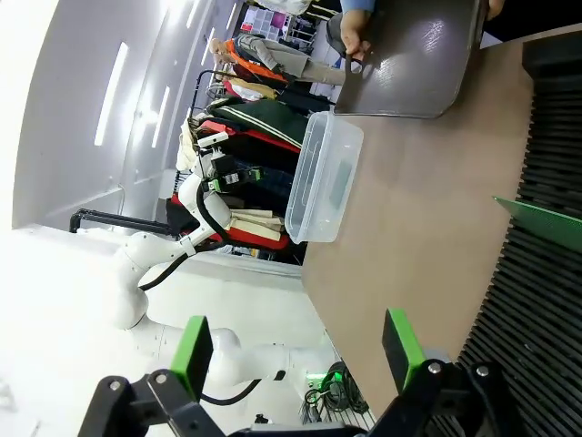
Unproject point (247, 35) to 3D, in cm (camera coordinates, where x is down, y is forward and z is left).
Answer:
(-187.2, 286.9, 43.2)

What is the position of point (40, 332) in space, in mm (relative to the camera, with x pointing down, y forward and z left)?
(782, 1787, 1819)

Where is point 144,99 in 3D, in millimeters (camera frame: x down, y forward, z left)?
(-1792, 4149, 2111)

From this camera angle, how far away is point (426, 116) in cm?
38.7

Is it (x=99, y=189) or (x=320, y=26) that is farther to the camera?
(x=320, y=26)

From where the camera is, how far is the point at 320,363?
3.105 feet

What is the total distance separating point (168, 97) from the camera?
216.79 inches

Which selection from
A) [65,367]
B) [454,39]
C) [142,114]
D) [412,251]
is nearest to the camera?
[454,39]

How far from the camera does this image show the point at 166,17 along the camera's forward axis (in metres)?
3.887

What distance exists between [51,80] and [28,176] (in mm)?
711

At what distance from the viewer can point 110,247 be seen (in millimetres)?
1933

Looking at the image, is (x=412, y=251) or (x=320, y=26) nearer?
(x=412, y=251)

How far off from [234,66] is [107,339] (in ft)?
9.599

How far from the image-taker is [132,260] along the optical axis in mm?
829

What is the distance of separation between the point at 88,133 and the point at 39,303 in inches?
67.82

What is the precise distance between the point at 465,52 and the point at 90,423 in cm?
45.6

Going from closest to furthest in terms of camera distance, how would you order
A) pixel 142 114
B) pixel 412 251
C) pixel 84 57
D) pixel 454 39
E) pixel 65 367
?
pixel 454 39 → pixel 412 251 → pixel 65 367 → pixel 84 57 → pixel 142 114

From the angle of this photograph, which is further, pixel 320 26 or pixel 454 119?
pixel 320 26

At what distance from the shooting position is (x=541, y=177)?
24.7 cm

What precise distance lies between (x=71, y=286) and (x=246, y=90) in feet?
9.696

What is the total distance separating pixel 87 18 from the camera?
1965 mm

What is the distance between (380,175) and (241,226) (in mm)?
1481

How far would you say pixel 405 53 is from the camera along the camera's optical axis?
467 millimetres
